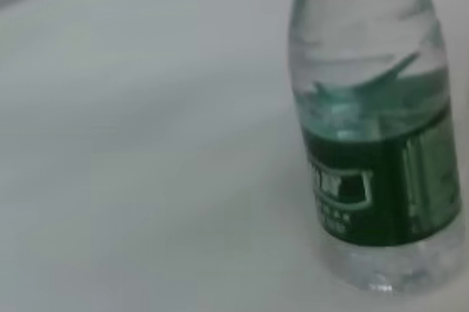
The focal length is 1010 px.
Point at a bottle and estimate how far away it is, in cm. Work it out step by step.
Position in the image: (376, 94)
Edge pixels: (294, 93), (445, 63)
Span in pixels = √((445 - 294)² + (93 - 63)²) = 154 px
Physical span ≈ 5.8 cm
Distance = focal length · physical span / span in pixels = 1010 · 5.8 / 154 = 38.0 cm
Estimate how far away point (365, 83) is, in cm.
38.8
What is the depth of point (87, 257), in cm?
52.4
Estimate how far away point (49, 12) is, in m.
0.838
